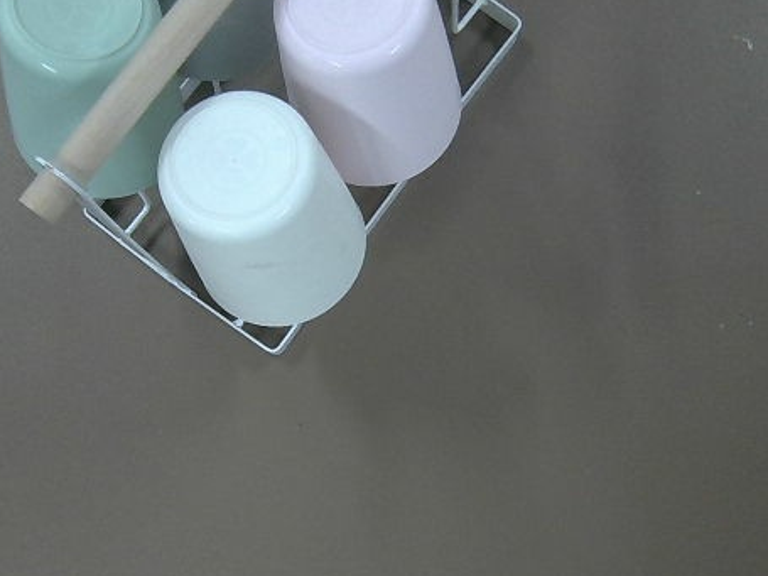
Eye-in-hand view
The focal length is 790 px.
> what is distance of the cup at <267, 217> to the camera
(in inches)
Relative to the camera, the cup at <267, 217> sits at a depth of 10.3in.
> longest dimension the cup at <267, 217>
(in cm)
At full length, the cup at <267, 217> measures close to 9.7cm.
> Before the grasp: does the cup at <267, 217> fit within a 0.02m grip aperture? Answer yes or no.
No.
